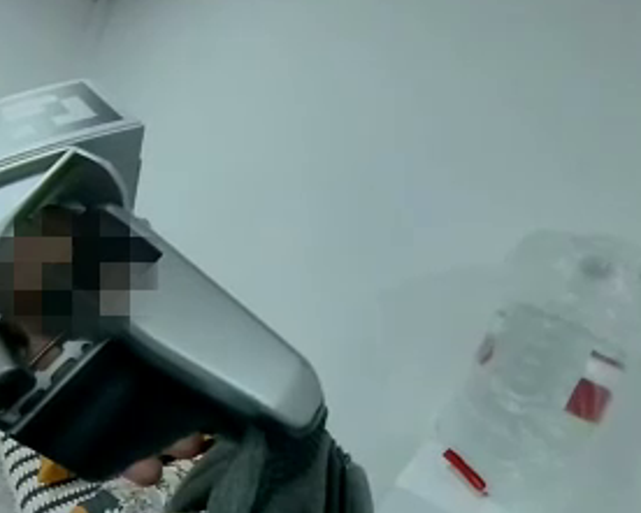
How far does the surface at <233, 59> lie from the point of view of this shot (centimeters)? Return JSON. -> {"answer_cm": 131.8}
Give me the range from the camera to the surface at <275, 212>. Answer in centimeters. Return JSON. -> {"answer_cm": 110.1}
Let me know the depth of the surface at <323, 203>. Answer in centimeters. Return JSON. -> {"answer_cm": 102.3}
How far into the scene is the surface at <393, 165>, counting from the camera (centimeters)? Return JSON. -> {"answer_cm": 93.9}
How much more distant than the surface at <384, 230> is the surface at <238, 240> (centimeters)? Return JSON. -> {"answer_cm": 23.7}
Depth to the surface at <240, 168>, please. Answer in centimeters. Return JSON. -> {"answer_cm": 120.4}
